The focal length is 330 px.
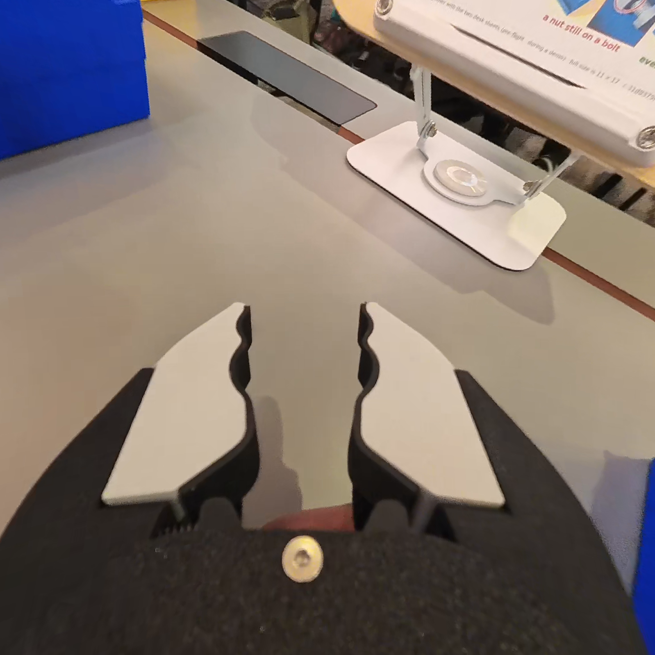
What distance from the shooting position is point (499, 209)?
14.73 inches

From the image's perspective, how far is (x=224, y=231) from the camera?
27.2 centimetres

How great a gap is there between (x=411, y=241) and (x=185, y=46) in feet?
1.368

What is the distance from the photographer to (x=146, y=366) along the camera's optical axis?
19.8 centimetres

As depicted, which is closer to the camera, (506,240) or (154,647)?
(154,647)

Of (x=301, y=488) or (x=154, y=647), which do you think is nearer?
(x=154, y=647)

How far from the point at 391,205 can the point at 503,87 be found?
131mm

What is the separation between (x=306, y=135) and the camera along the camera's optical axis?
38.0 cm

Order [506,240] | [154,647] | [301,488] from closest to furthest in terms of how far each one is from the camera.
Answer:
[154,647], [301,488], [506,240]

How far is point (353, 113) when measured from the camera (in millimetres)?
433

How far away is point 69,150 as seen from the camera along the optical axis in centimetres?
28.2

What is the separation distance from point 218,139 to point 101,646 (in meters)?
0.393

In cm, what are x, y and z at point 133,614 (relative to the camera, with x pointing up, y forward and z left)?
(-3.8, 4.2, 2.6)

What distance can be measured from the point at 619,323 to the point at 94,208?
46.4 cm

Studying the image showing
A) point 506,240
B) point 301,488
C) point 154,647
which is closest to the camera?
point 154,647

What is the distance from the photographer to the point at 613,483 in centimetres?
22.7

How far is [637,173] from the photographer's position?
22.3 cm

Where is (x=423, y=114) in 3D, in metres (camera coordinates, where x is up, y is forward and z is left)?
(0.232, 0.370, -0.102)

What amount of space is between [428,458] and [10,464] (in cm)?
20.3

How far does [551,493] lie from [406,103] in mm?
549

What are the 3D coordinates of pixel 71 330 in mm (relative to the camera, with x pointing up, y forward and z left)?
(-2, 197, 163)

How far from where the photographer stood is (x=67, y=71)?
0.253 m
